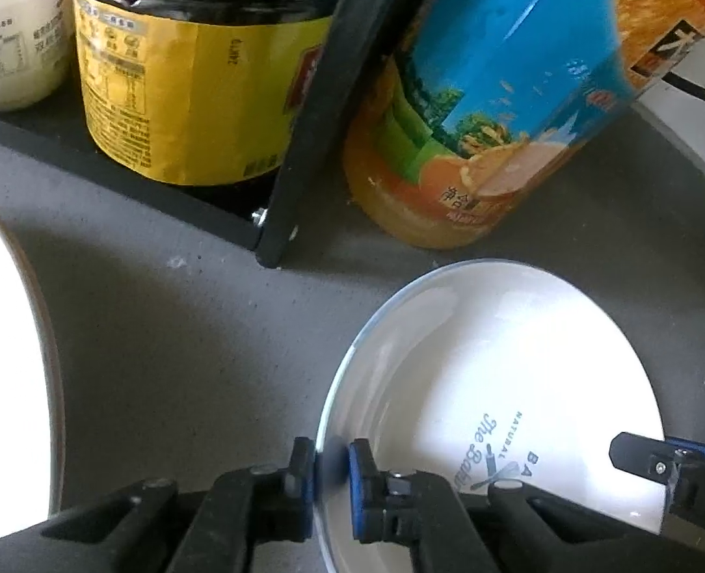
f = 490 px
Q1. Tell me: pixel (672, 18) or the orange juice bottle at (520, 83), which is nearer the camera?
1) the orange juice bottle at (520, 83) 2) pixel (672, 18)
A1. 2

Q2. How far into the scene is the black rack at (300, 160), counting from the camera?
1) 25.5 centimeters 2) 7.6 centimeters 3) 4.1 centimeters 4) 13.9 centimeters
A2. 4

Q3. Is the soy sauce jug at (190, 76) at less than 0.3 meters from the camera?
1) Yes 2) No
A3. 1

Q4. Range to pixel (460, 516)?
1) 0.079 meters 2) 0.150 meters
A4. 1

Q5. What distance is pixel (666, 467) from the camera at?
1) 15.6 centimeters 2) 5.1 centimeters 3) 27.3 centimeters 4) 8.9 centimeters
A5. 1

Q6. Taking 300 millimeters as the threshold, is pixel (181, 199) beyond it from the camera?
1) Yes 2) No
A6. 2

